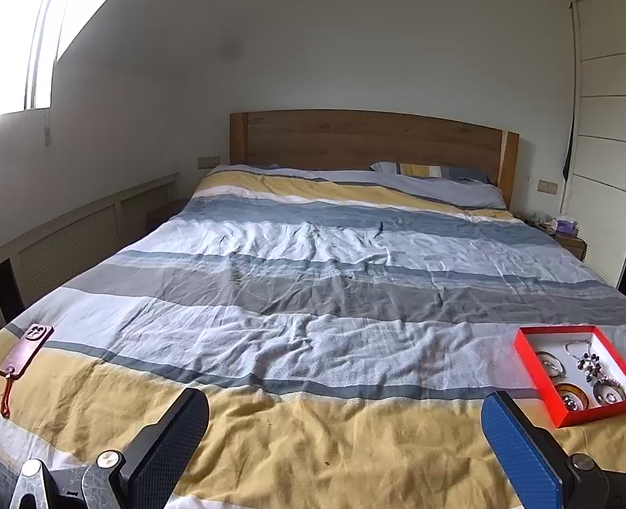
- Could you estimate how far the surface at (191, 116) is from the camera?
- 6.6 ft
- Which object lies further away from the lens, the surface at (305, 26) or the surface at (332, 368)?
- the surface at (305, 26)
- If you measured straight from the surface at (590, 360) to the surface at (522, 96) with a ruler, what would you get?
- 6.5 ft
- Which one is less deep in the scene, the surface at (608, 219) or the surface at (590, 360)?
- the surface at (590, 360)
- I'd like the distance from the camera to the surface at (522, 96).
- 5.4 ft
